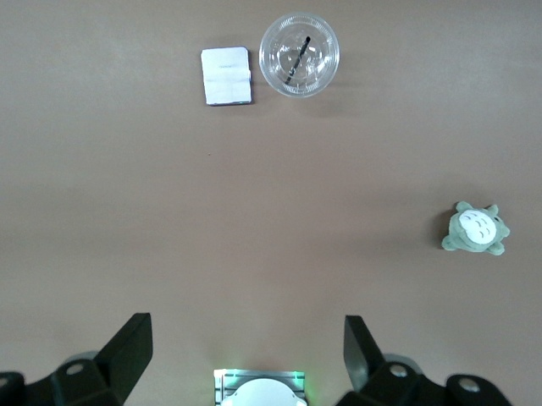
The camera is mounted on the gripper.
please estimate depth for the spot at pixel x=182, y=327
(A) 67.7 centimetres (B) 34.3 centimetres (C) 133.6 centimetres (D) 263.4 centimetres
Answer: A
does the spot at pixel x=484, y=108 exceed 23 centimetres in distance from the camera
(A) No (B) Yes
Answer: B
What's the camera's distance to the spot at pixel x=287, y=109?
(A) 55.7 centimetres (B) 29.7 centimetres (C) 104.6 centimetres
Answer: A
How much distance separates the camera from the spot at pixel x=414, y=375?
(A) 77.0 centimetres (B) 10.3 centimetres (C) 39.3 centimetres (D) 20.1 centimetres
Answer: B
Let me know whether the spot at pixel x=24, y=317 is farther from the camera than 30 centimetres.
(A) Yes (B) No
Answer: A
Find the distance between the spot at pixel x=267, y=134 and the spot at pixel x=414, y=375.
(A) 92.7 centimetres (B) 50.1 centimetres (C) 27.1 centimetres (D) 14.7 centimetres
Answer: B
